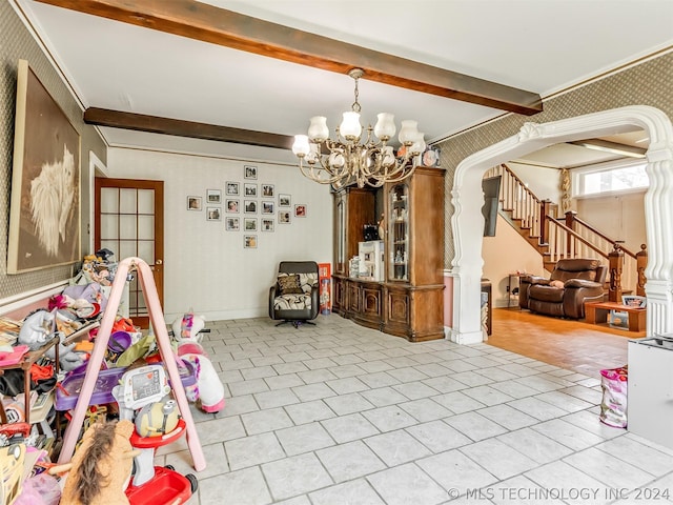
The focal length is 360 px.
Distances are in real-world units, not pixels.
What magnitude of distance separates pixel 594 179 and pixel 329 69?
27.6 ft

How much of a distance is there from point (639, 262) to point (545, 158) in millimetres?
2718

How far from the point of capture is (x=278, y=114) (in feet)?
13.3

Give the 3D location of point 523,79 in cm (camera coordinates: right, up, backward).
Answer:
(169, 156, -324)

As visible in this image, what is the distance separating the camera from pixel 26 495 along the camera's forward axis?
4.22 ft

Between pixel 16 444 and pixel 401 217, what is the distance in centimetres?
439

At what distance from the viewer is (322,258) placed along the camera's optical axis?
6.70 metres

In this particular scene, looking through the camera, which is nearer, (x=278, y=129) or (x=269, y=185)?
(x=278, y=129)

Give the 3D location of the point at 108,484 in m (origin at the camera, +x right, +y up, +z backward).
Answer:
(-0.89, -0.91, -1.40)

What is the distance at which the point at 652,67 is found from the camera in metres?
2.75

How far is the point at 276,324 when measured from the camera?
18.5ft

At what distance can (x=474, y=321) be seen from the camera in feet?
15.2

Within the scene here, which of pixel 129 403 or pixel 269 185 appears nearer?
pixel 129 403

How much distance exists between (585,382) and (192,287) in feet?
17.3

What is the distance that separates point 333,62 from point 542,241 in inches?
270

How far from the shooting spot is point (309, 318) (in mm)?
5336

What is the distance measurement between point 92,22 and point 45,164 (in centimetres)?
101

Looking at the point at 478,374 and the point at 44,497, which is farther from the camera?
the point at 478,374

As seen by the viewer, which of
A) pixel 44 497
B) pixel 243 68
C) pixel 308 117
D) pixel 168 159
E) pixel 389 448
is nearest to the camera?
pixel 44 497

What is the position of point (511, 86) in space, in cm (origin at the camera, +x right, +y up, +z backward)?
(165, 156, -339)

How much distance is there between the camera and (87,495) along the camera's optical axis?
1.35m

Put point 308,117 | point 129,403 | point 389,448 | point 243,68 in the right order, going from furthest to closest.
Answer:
point 308,117
point 243,68
point 389,448
point 129,403

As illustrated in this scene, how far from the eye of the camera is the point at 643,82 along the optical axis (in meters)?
2.80
